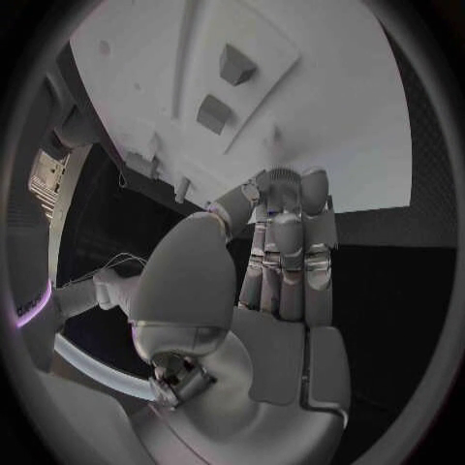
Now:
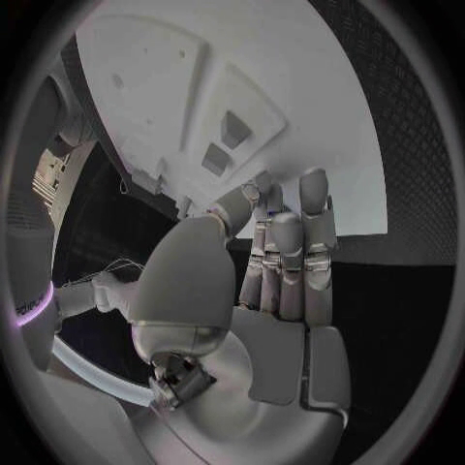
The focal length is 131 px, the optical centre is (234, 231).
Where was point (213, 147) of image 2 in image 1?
[210, 99]
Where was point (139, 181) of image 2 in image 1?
[134, 165]
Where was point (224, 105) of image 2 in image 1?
[222, 39]
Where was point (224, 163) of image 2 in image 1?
[224, 117]
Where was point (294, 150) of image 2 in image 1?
[309, 95]
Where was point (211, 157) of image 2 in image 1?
[208, 108]
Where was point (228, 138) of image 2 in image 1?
[228, 67]
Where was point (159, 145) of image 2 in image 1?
[150, 116]
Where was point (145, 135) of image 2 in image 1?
[135, 106]
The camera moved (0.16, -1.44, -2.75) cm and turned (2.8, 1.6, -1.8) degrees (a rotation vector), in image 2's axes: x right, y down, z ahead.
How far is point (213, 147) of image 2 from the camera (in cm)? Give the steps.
Same point in image 1: (210, 99)
Lens distortion: too large to triangulate
Estimated depth ≈ 10.6 cm
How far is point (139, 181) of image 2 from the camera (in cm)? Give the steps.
Same point in image 1: (134, 165)
Lens distortion: too large to triangulate
Estimated depth ≈ 21.3 cm
